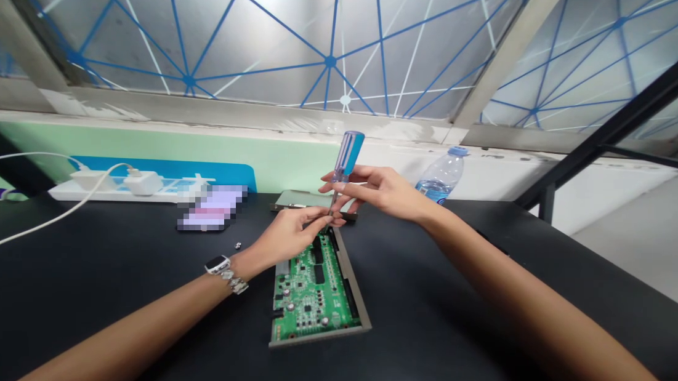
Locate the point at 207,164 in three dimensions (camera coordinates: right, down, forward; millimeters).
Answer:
(-286, -75, 408)

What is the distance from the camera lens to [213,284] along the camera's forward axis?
0.645ft

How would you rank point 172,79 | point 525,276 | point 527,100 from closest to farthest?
1. point 525,276
2. point 172,79
3. point 527,100

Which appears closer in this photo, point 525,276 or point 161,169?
point 525,276

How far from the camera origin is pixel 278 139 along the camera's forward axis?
38.0cm

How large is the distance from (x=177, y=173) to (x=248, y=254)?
342 mm

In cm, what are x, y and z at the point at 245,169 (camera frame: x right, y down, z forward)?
(-20.9, -6.2, 42.4)

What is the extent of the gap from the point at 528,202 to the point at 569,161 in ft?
0.538

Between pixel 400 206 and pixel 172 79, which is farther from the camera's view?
pixel 172 79

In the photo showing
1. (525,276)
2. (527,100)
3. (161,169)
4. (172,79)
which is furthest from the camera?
(527,100)

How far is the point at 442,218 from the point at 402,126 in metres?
0.341

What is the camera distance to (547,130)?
58.0 cm

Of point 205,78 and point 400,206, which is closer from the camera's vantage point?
point 400,206

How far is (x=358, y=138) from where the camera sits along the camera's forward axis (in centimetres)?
19.4

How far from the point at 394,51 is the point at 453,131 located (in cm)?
27.0

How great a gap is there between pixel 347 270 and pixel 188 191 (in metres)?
0.370

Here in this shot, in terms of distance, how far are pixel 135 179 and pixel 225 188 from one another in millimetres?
142

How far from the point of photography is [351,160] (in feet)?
0.691

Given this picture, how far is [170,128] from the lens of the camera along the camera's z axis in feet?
1.209

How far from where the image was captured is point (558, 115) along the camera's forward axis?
54.8cm

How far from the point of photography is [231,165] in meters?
0.416

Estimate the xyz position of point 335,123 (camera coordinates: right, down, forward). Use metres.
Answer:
(-0.006, -0.184, 0.389)

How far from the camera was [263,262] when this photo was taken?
0.230 meters
